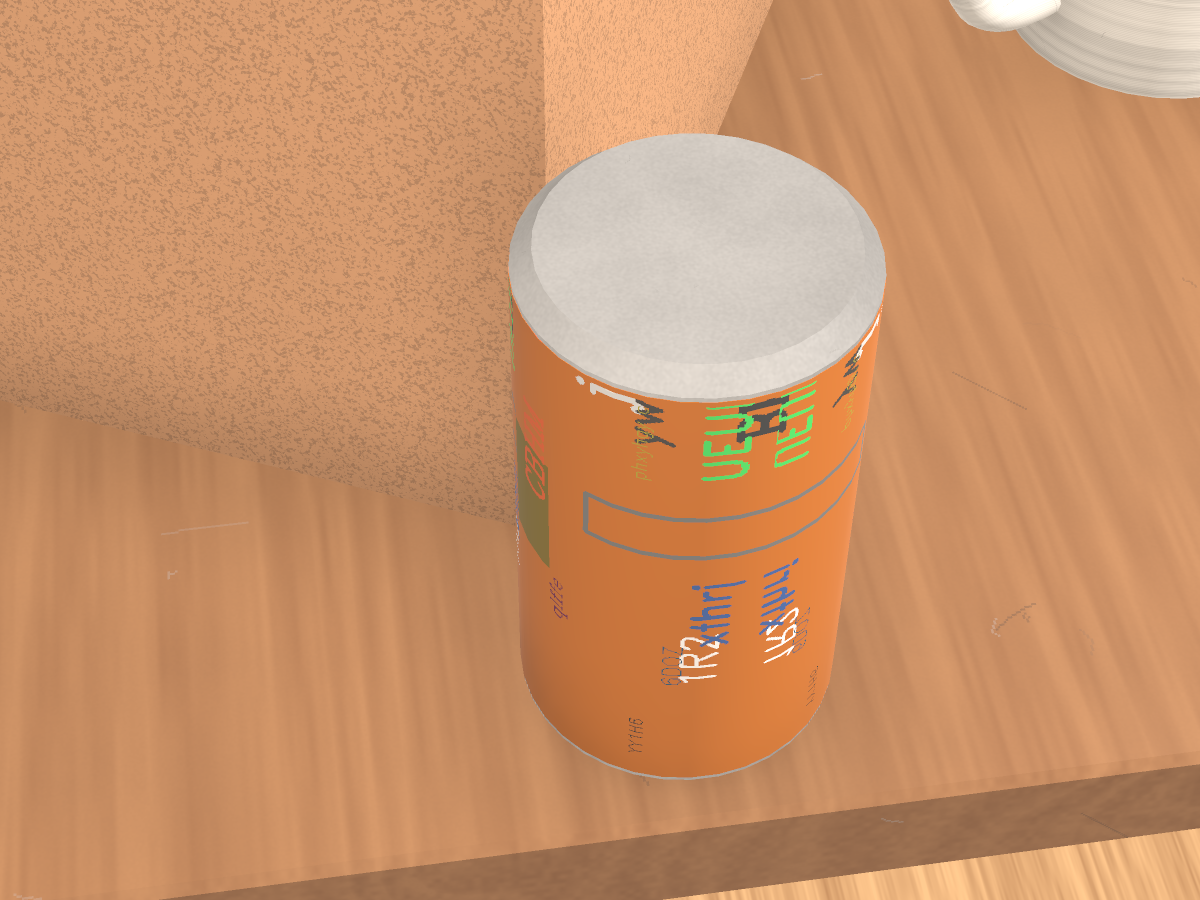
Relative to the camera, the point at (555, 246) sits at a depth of 40 centimetres.
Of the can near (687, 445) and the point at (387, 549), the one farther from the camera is the point at (387, 549).
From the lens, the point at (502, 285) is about 46 centimetres away.
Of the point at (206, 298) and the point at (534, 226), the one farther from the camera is the point at (206, 298).
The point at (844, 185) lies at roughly 59 centimetres from the camera.
